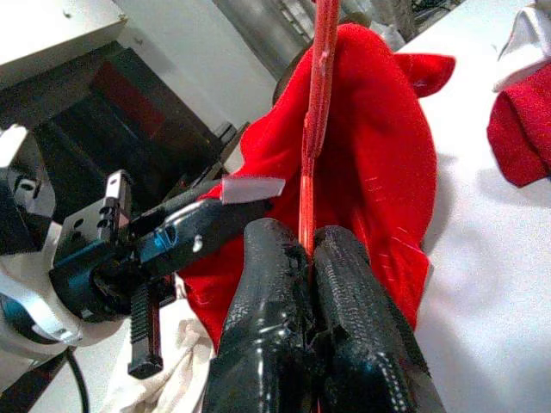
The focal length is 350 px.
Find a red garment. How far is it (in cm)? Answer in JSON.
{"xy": [519, 128], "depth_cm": 22.0}
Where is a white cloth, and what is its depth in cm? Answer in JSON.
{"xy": [175, 389], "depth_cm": 29.4}
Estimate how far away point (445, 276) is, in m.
0.206
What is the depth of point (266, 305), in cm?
6.0
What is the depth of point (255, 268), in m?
0.070
